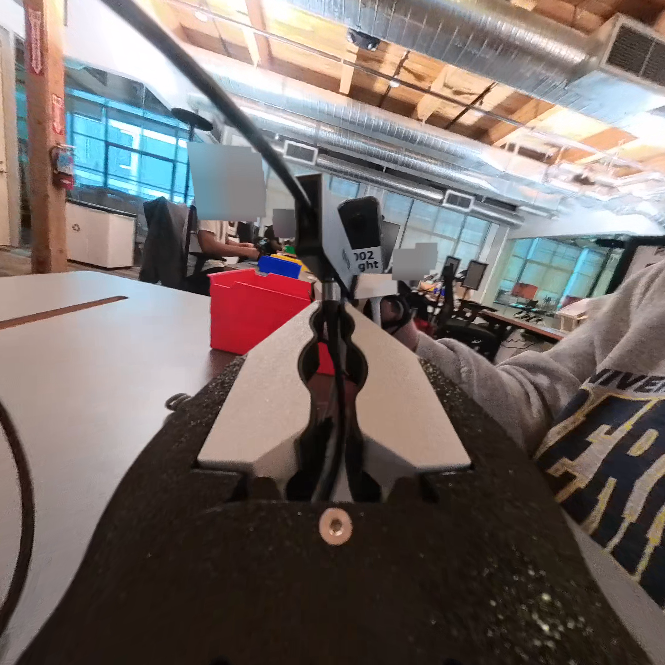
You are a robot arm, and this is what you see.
Prompt: What depth does the camera see point <399, 98> at (feet)? Round it. Tell me briefly.
Response: Estimated at 14 ft.

Prompt: How far is point <130, 179> from me, looking through this camera (feet)? Round it. Tell me briefly.
Response: Somewhere near 15 ft.

Prompt: Depth check: which is nearer the camera, point <503, 349> or point <23, 517>? Tell me briefly.
Response: Point <23, 517>, I think.

Prompt: distance from point <258, 102> to point <399, 98> (feet)? Round it. Tell me briefly.
Response: Approximately 7 ft.

Prompt: What's the as-the-crow-flies distance from point <23, 517> to point <503, 349> (feet)? Round it. Tell me briefly.
Response: About 12 ft, straight-line.

